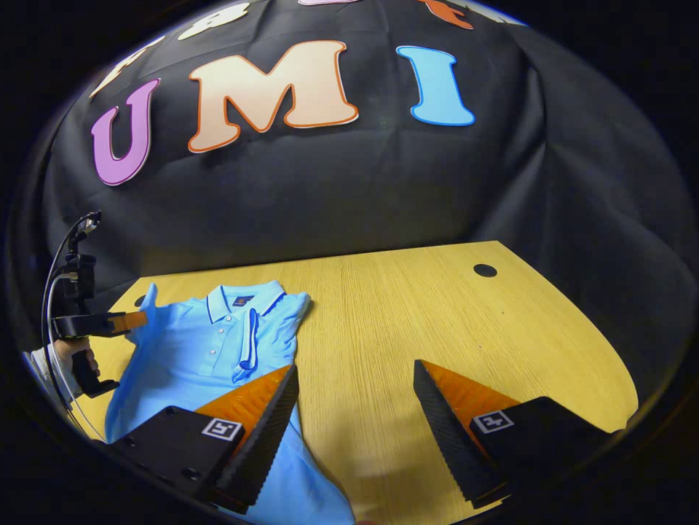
From the camera's viewpoint, the farther of point [349, 391] and point [197, 329] is point [197, 329].
The distance from the camera to point [350, 275] is 0.456 meters.
Weighing point [396, 236] against point [215, 220] for camera distance, the nearer is point [215, 220].
The camera is separated from point [352, 410] by 0.204 meters.
